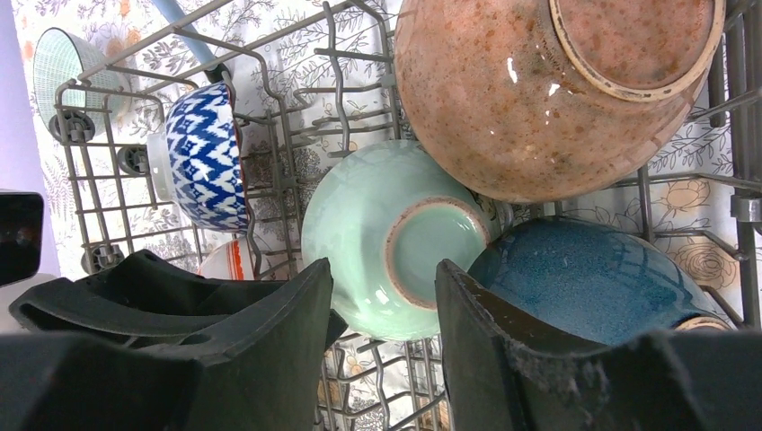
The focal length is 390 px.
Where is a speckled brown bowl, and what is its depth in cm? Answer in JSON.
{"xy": [539, 99], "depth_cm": 12.6}
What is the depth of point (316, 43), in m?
0.300
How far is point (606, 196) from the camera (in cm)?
21.8
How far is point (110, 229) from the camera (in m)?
0.495
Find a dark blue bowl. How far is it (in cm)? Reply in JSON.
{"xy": [584, 278], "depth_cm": 14.2}
